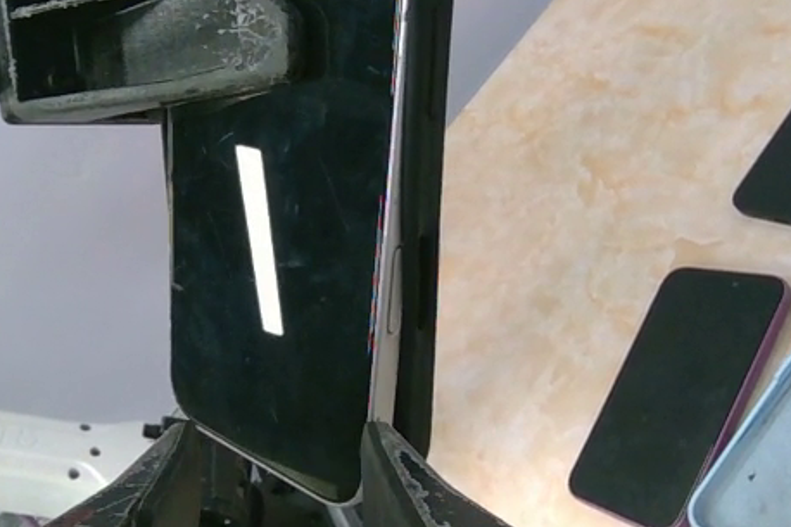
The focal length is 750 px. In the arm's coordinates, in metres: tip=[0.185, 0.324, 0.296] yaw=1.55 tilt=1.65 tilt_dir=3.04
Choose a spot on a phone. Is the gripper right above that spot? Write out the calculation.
Phone: at (296, 223)
Spot straight below the gripper: below the picture
Offset right in the picture: about 0.022 m
Offset up in the picture: about 0.031 m
Picture right, in the arm's axes = (cos(yaw), sin(yaw)) = (cos(1.55), sin(1.55)) = (0.021, 1.000)
Picture up, in the arm's axes = (-sin(yaw), cos(yaw)) = (-1.000, 0.021)
Move = offset right * picture right + offset up * picture up = 0.022 * (0.021, 1.000) + 0.031 * (-1.000, 0.021) = (-0.031, 0.023) m
Goal = tip + move = (0.185, 0.324) + (-0.031, 0.023) = (0.154, 0.347) m
Length of the move = sqrt((-0.031)^2 + 0.023^2) = 0.039 m
Lined up (within 0.02 m)? 0.039 >= 0.02, so no
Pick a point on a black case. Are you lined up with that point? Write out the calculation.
Black case: at (425, 171)
Spot straight below the gripper: below the picture
Offset right in the picture: about 0.050 m
Offset up in the picture: about 0.025 m
Picture right, in the arm's axes = (cos(yaw), sin(yaw)) = (cos(1.55), sin(1.55)) = (0.021, 1.000)
Picture up, in the arm's axes = (-sin(yaw), cos(yaw)) = (-1.000, 0.021)
Move = offset right * picture right + offset up * picture up = 0.050 * (0.021, 1.000) + 0.025 * (-1.000, 0.021) = (-0.024, 0.051) m
Goal = tip + move = (0.185, 0.324) + (-0.024, 0.051) = (0.161, 0.375) m
Length of the move = sqrt((-0.024)^2 + 0.051^2) = 0.056 m
Lined up (within 0.02 m)? 0.056 >= 0.02, so no
